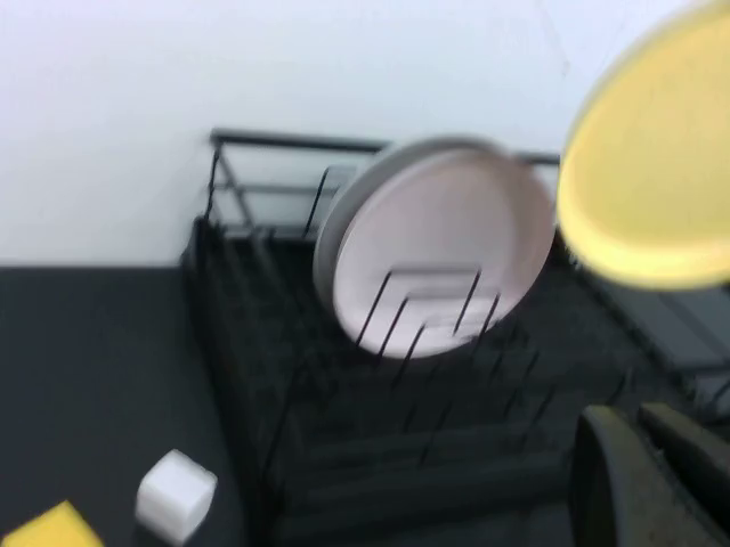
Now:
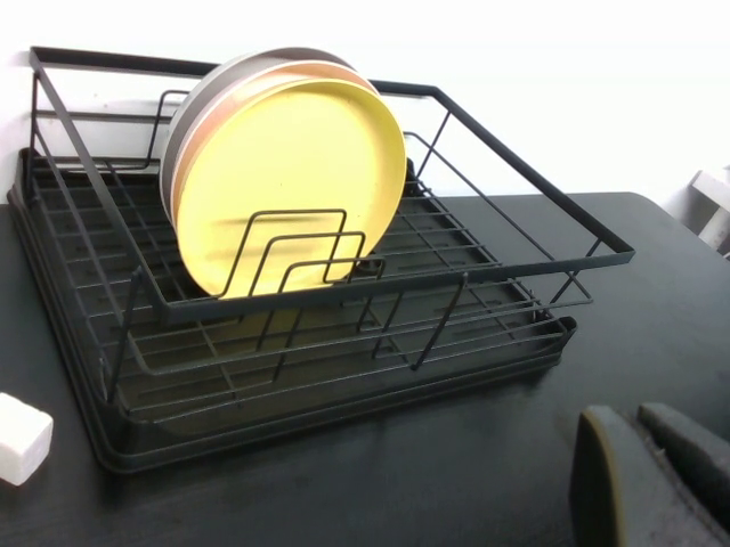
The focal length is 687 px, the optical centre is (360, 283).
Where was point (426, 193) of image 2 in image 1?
[576, 266]
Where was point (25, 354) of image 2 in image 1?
[191, 415]
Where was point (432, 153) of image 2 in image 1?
hidden
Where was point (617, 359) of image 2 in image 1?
out of view
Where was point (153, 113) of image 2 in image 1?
[314, 186]
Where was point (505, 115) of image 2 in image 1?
hidden
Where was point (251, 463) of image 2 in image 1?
[394, 545]
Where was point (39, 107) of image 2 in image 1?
[215, 183]
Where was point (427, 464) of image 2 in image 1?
out of view
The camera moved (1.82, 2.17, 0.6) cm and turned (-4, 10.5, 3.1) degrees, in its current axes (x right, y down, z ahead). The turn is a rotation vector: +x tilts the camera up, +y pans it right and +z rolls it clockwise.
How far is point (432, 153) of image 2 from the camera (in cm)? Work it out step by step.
Match in image 1: hidden, so can't triangulate
Estimated depth ≈ 84.0 cm
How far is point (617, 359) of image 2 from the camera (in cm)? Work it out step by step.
Match in image 1: out of view, so can't triangulate
Estimated depth ≈ 70.0 cm
